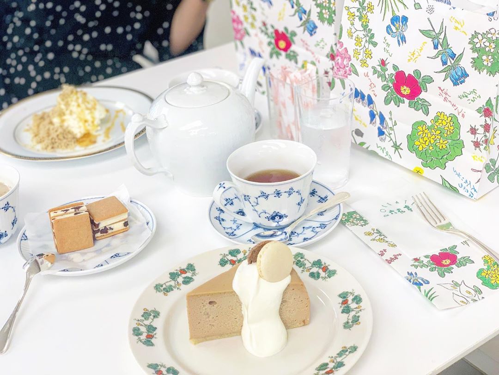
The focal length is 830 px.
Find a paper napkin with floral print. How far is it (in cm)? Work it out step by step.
Position in the image: (423, 252)
Endpoints: (344, 205), (491, 294)
Apparent size = sqrt((491 - 344)^2 + (294 - 205)^2) = 172 px
True size ≈ 17.9 cm
Distance = focal length * true size / apparent size = 830 * 17.9 / 172 = 86.4 cm
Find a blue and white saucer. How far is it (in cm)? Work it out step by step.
Position in the image: (297, 235)
Endpoints: (215, 228), (341, 214)
Apparent size = sqrt((341 - 215)^2 + (228 - 214)^2) = 127 px
True size ≈ 14.2 cm
Distance = focal length * true size / apparent size = 830 * 14.2 / 127 = 92.8 cm
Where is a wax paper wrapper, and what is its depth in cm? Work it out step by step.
Position in the image: (99, 247)
Endpoints: (29, 246), (149, 229)
Apparent size = sqrt((149 - 29)^2 + (246 - 229)^2) = 121 px
True size ≈ 13.4 cm
Distance = focal length * true size / apparent size = 830 * 13.4 / 121 = 91.9 cm
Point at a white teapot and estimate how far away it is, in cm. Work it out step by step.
Position in the image: (197, 129)
Endpoints: (143, 173), (263, 61)
Apparent size = sqrt((263 - 143)^2 + (173 - 61)^2) = 164 px
True size ≈ 19.2 cm
Distance = focal length * true size / apparent size = 830 * 19.2 / 164 = 97.2 cm
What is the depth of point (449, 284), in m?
0.829
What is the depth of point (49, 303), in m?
0.859
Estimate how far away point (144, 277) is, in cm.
88.3
